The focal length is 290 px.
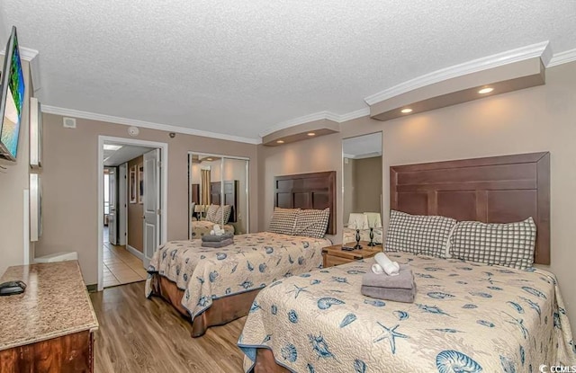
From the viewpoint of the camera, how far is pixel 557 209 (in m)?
2.37

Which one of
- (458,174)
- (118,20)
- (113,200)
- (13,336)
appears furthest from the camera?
(113,200)

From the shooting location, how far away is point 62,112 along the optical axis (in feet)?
12.2

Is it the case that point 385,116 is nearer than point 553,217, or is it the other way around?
point 553,217

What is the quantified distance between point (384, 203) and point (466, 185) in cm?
95

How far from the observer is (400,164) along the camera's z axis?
3418 mm

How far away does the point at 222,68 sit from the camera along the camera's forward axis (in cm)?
257

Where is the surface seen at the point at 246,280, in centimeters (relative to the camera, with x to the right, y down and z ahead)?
(-44, 100, 306)

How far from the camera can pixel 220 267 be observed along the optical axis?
9.44ft

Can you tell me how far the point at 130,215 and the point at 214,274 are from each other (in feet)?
17.2

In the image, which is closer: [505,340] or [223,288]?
[505,340]

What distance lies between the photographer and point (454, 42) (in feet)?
7.14

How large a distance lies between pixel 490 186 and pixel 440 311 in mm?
1761

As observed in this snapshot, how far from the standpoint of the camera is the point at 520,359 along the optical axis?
4.03 feet

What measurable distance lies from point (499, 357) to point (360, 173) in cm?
292

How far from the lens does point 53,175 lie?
145 inches

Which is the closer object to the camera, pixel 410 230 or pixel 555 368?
pixel 555 368

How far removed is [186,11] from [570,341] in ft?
11.3

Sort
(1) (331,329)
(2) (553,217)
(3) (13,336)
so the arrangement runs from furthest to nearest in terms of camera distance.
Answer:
(2) (553,217), (1) (331,329), (3) (13,336)

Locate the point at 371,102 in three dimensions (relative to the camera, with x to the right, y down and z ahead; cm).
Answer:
(96, -98, 335)

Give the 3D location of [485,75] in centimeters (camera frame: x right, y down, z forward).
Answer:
(168, -95, 247)

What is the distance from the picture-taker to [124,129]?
4234 mm

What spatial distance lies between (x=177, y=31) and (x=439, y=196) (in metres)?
2.81
